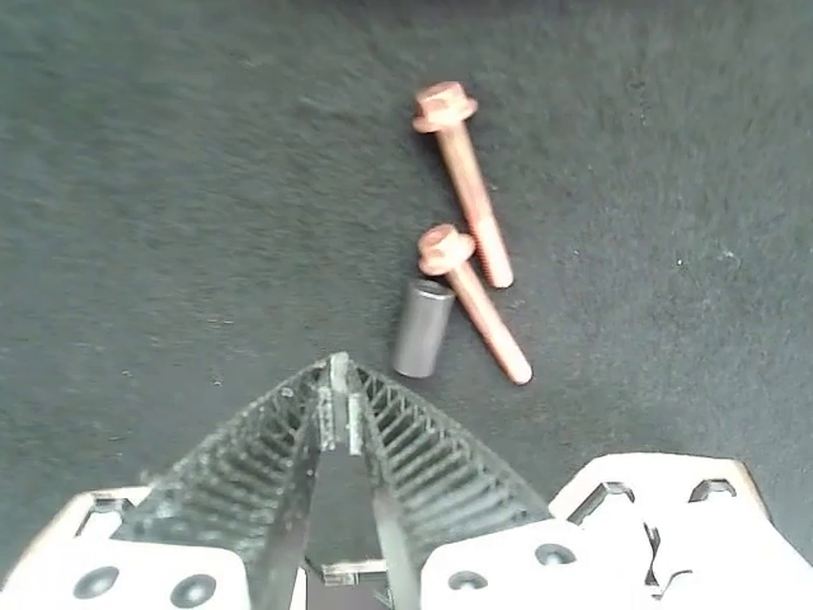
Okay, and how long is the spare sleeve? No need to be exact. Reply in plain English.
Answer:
In real life, the spare sleeve is about 4 cm long.
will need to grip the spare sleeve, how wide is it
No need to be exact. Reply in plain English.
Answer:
The spare sleeve has a width of 2 cm.
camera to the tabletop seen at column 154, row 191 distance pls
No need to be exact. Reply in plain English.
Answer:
The camera is separated from the tabletop by 19 cm.
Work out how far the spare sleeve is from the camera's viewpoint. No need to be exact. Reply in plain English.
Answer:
The image puts the spare sleeve at a depth of 21 cm.
